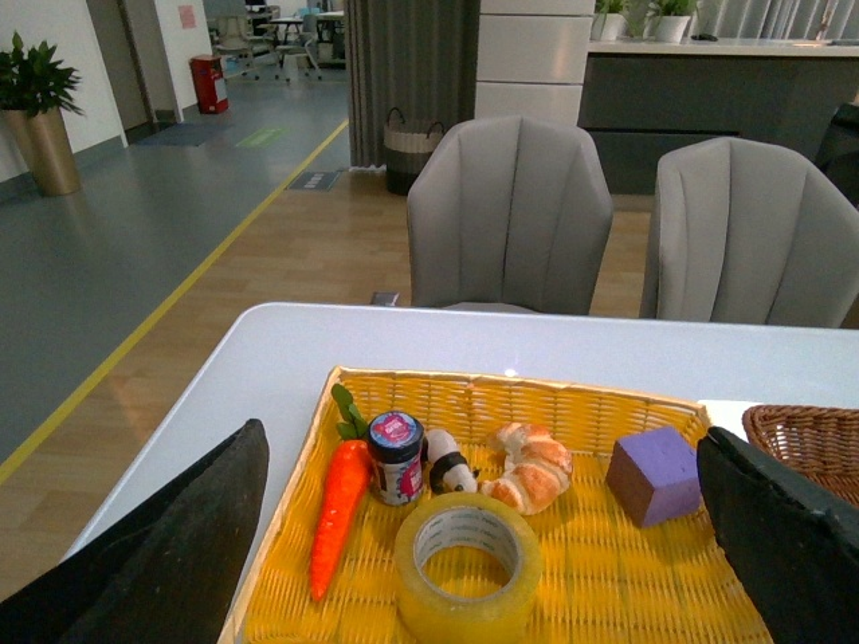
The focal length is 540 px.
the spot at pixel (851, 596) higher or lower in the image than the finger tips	lower
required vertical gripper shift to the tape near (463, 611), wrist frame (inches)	down: 11
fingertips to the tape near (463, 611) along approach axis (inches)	5
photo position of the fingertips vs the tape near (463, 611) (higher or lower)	higher
